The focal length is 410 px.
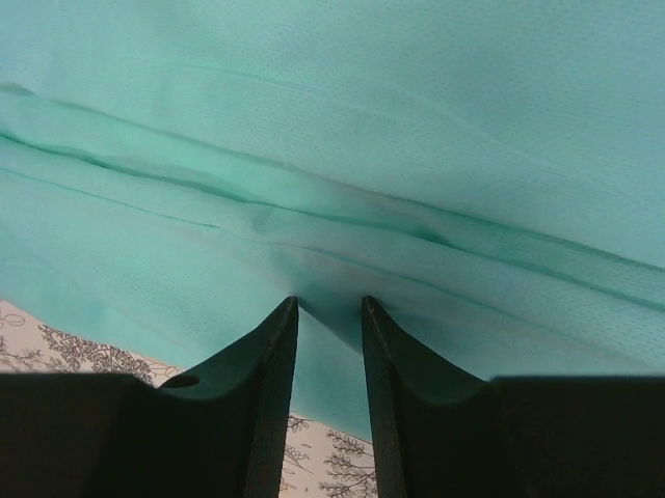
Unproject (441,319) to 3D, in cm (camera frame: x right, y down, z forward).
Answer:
(3.7, 2.2, 13.8)

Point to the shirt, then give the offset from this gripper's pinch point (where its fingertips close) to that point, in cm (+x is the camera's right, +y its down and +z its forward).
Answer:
[343, 187], offset (0.5, -4.1, -1.7)

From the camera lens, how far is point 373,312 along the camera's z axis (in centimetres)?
12.4

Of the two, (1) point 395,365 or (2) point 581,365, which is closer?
(1) point 395,365

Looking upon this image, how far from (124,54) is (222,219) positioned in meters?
0.064

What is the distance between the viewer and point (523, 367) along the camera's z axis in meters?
0.135

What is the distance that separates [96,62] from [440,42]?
0.381 feet

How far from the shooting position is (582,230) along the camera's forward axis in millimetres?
111

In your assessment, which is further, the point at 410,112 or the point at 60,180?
the point at 60,180

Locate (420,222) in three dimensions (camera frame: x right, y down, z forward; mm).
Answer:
(27, -10, 129)

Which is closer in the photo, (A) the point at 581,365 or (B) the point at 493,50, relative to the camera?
(B) the point at 493,50

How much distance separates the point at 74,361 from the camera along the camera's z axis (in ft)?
0.796

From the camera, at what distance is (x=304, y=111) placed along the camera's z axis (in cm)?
12.4

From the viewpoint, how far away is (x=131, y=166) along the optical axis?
157 mm

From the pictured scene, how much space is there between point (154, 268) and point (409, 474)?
0.468ft

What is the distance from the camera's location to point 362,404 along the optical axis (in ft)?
0.550

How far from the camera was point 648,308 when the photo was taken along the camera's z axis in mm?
113

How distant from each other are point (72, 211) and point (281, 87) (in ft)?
0.373
